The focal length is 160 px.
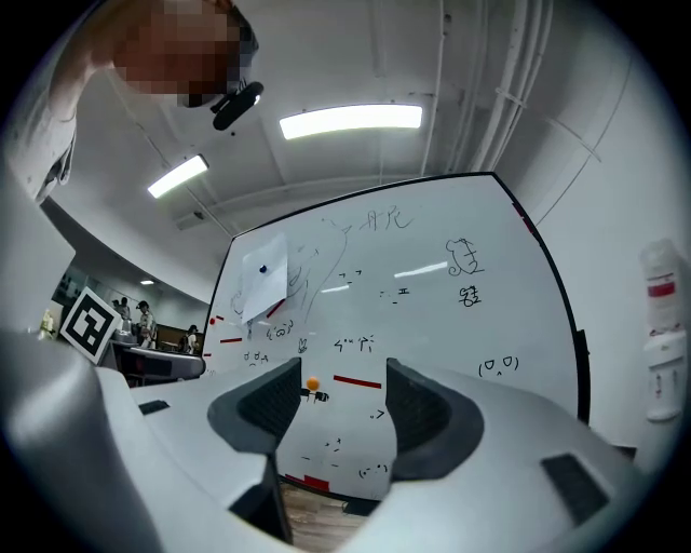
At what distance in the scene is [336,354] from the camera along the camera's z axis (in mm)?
350

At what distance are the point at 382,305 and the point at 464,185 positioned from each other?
0.49 metres

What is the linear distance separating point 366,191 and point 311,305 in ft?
1.46

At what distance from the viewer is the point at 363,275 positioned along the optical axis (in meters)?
0.41

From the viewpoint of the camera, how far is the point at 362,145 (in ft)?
5.83

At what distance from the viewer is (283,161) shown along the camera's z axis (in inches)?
77.38

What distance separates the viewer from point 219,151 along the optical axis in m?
1.71

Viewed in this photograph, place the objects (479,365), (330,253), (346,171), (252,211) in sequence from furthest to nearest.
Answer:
(252,211)
(346,171)
(330,253)
(479,365)

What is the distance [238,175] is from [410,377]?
3191 millimetres

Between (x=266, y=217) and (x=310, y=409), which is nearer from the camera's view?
(x=310, y=409)

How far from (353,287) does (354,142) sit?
2.23 m

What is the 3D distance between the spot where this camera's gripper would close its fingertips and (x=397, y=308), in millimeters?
275

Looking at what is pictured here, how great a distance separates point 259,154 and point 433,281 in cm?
275.1

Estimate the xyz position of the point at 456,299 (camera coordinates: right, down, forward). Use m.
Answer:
(0.242, 0.048, 0.313)

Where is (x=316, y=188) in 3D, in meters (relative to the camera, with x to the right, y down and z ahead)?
(-0.441, -1.396, 2.348)

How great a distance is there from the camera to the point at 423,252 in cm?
38.5

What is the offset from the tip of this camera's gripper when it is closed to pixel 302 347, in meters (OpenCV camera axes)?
(-0.099, 0.122, 0.277)

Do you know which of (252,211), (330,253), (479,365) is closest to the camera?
(479,365)

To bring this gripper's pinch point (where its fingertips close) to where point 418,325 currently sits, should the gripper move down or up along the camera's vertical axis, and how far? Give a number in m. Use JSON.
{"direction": "down", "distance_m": 0.049}

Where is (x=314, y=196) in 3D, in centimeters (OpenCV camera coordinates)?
(-49.4, -132.6, 246.6)

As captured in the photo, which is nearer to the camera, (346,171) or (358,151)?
(358,151)

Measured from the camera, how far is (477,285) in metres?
0.31

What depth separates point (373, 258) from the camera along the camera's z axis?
0.43 meters

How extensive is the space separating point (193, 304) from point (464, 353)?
5.80 meters

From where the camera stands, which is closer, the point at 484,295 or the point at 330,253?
the point at 484,295

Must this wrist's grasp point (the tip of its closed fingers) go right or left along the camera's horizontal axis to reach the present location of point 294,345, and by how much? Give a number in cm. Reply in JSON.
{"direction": "left", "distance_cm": 12.5}

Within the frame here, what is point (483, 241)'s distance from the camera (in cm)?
34.0
